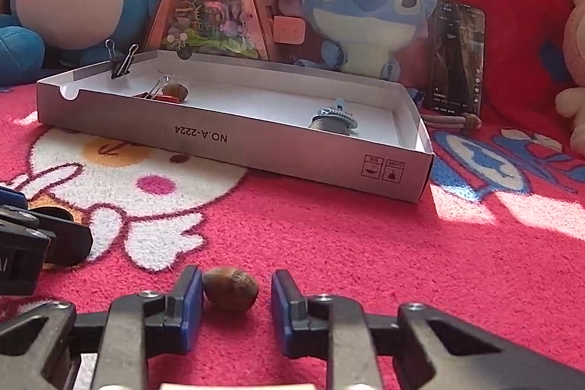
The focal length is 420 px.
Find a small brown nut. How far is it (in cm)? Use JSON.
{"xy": [230, 288], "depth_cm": 15.2}
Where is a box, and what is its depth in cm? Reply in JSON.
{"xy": [264, 123], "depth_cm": 25.8}
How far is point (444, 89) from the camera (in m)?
0.482
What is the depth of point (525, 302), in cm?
16.3
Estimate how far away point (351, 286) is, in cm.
17.7
